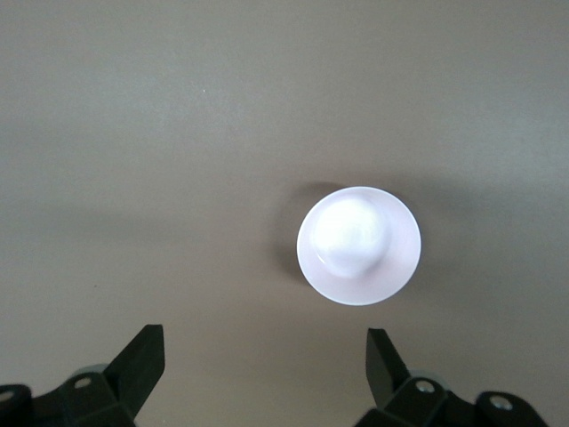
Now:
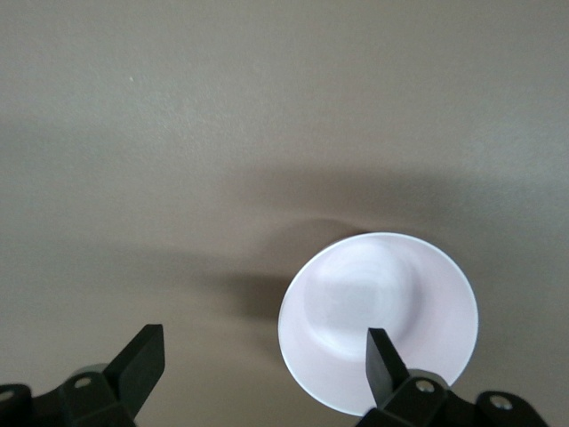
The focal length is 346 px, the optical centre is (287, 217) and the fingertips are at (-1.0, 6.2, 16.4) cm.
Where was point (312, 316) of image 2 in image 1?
[318, 246]
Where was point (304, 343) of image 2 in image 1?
[313, 263]
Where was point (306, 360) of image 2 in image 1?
[314, 272]
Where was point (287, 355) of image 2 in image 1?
[303, 265]
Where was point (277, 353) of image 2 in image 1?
[294, 268]
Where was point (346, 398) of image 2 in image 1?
[341, 295]
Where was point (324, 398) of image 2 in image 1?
[327, 293]
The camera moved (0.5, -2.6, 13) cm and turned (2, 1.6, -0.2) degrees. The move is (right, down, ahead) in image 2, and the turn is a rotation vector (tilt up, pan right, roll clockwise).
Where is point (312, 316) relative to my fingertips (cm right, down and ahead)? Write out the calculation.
Match in image 1: (318, 246)
Lens distortion: small
Corrected for the turn = (318, 246) rotated by (-2, -1.6, 0.2) degrees = (308, 258)
Shift in y = 258 - 316 = -58 px
Pixels from centre = 258 - 217 = 41 px
Depth = (focal length · move down - pixels from centre · move ahead) / shift = (346 · (-2.6) - 41 · 13) / (-58) = (-899.6 - 533) / (-58) = -1432.6 / (-58) = 24.7 cm
Right of the camera = (x - centre x) · depth / focal length = (312 - 287) · 24.7 / 346 = 1.8 cm
Down from the camera = (y - centre y) · depth / focal length = (316 - 217) · 24.7 / 346 = 7.1 cm
Offset = (right, down, depth) - fingertips = (1.8, 7.1, 24.7) - (-1.0, 6.2, 16.4) = (2.8, 0.9, 8.3) cm
Would the fingertips close on that exact spot? no
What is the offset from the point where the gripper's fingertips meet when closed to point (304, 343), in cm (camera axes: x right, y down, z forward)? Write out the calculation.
Match in image 1: (313, 263)
Lens distortion: small
Corrected for the turn = (313, 263) rotated by (-2, -1.6, 0.2) degrees = (303, 275)
Shift in y = 275 - 343 = -68 px
Pixels from centre = 275 - 217 = 58 px
Depth = (focal length · move down - pixels from centre · move ahead) / shift = (346 · (-2.6) - 58 · 13) / (-68) = (-899.6 - 754) / (-68) = -1653.6 / (-68) = 24.3 cm
Right of the camera = (x - centre x) · depth / focal length = (304 - 287) · 24.3 / 346 = 1.2 cm
Down from the camera = (y - centre y) · depth / focal length = (343 - 217) · 24.3 / 346 = 8.8 cm
Offset = (right, down, depth) - fingertips = (1.2, 8.8, 24.3) - (-1.0, 6.2, 16.4) = (2.2, 2.6, 7.9) cm
Would the fingertips close on that exact spot? no
